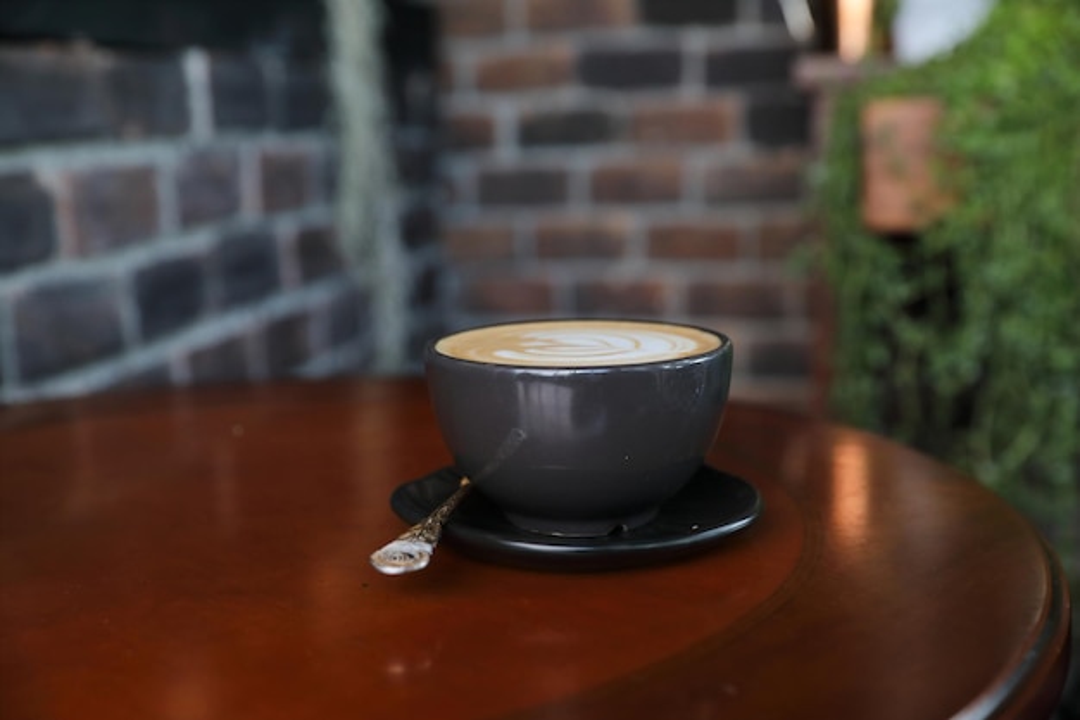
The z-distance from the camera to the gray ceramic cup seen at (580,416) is 25.3in.
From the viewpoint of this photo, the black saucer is 25.0in away.
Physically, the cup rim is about 4.7in in length.
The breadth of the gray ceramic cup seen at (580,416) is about 4.1in.
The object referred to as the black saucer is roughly 5.2in long.
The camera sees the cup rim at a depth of 25.2in.
